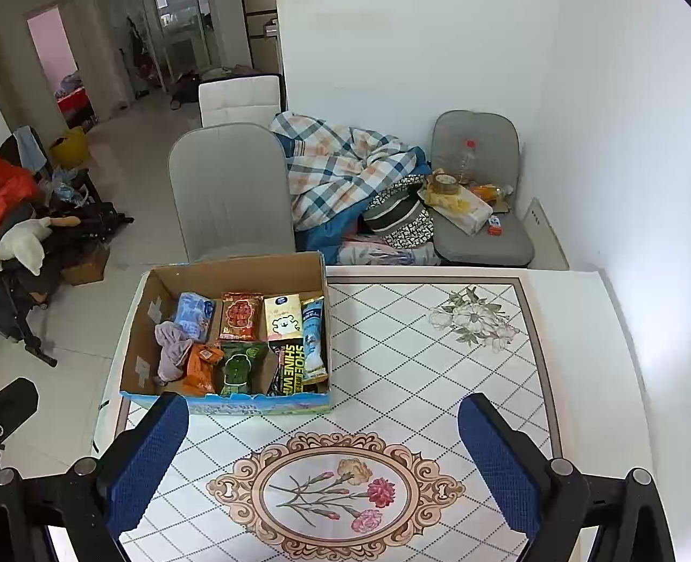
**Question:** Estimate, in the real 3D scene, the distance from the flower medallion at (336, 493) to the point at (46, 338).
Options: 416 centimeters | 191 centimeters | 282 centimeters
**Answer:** 191 centimeters

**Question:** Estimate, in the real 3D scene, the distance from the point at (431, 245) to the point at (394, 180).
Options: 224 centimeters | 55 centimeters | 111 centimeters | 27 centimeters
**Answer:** 27 centimeters

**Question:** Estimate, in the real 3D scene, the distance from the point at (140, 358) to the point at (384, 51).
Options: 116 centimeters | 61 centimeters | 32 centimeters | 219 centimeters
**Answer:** 116 centimeters

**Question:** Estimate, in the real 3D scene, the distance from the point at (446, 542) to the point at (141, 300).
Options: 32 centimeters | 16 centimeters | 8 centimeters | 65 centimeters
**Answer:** 65 centimeters

